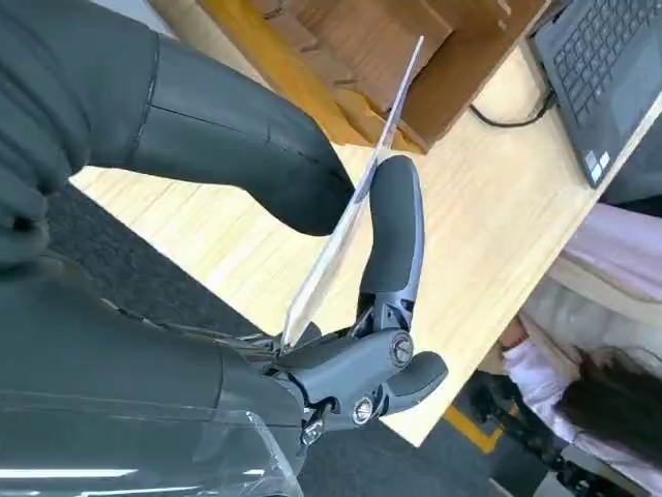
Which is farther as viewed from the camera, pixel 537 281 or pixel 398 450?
pixel 398 450

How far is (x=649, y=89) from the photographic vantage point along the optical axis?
0.64m

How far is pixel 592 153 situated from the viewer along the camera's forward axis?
1.945 feet

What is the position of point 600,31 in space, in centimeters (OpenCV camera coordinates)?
(33.2, -26.8, 53.2)

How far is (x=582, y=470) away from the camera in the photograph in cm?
175.0

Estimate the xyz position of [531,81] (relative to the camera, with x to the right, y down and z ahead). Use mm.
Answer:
(230, -192, 502)

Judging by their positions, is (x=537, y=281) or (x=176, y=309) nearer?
(x=537, y=281)

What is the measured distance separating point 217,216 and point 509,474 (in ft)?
8.46

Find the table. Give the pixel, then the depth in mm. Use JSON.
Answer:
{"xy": [226, 242], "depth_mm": 356}

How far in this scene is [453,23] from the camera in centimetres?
31.3

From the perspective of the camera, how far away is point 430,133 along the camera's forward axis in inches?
10.34

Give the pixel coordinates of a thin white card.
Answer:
(338, 244)

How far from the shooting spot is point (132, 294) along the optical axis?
1.11 metres

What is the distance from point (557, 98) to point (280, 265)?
0.39 m

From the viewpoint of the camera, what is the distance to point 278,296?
0.40 m

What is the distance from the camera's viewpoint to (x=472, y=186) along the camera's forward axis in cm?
49.3

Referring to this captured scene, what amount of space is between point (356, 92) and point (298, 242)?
165 mm

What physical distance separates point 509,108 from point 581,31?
5.44 inches

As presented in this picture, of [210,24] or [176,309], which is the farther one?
[176,309]
